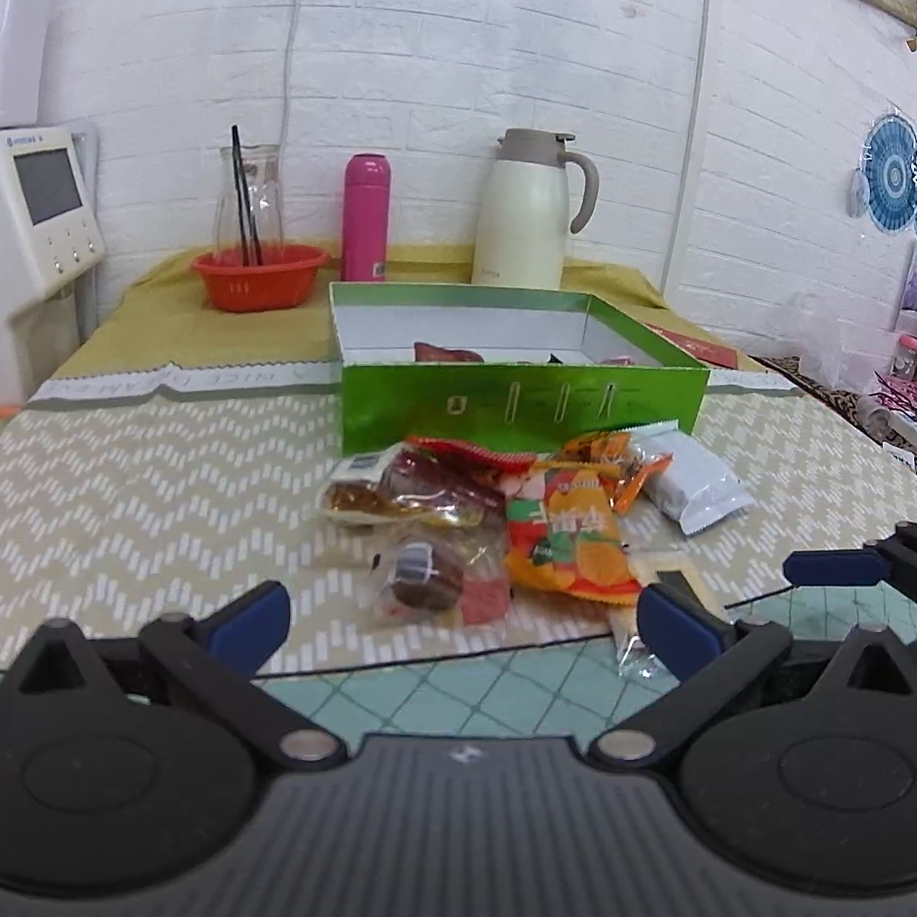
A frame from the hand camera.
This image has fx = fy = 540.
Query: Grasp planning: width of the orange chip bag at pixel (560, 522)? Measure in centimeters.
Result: About 6 cm across.
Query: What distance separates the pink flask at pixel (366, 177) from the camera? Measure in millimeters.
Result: 634 mm, roughly.
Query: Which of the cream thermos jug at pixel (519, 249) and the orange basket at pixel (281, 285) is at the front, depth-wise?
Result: The orange basket, it seems.
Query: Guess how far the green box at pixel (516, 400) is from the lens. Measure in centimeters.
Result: Its depth is about 36 cm.
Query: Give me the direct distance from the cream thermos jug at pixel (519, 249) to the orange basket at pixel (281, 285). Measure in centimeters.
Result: It's about 33 cm.
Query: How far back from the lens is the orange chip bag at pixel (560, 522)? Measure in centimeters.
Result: Estimated at 27 cm.
